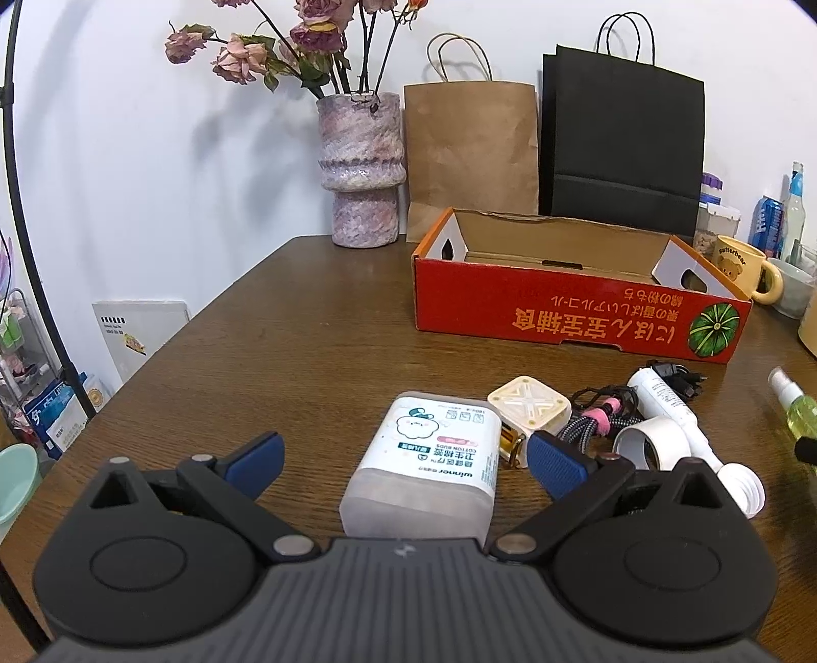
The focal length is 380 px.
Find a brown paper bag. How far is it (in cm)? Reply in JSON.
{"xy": [470, 153], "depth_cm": 52.3}
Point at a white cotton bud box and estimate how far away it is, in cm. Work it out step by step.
Location: (429, 459)
Opposite edges: (360, 462), (496, 475)
Size in the image = sqrt((496 - 360)**2 + (475 - 462)**2) = 137 px
True size ~ 6.2 cm
Depth = focal length * true size / size in the image = 380 * 6.2 / 137 = 17.2 cm
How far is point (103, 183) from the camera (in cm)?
67.5
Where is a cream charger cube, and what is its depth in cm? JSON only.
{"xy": [529, 408], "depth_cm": 20.9}
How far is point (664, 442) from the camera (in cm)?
16.1
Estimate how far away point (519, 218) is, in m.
0.486
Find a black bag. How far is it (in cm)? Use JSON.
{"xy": [623, 133], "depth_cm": 42.5}
